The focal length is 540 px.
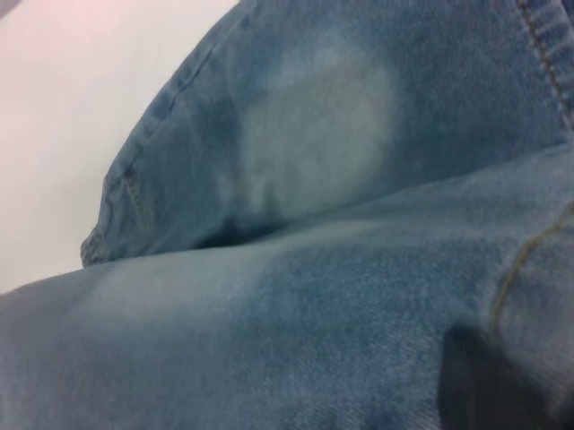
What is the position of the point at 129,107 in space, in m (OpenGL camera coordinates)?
(-0.142, 0.105, -0.509)

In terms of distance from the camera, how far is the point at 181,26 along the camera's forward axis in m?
0.45

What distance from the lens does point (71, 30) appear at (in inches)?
22.18

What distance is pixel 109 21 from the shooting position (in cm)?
51.9

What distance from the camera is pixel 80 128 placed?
1.859 ft

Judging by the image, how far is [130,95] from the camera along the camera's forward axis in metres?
0.51

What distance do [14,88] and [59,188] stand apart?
0.15 metres

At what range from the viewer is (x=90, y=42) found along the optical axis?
543mm

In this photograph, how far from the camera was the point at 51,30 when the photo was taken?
23.20 inches

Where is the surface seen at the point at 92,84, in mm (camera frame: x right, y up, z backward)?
(-188, 135, -546)

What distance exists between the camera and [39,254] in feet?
2.12

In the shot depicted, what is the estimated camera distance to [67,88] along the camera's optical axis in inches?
22.71

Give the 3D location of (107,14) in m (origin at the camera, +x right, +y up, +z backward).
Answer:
(-0.165, 0.195, -0.521)
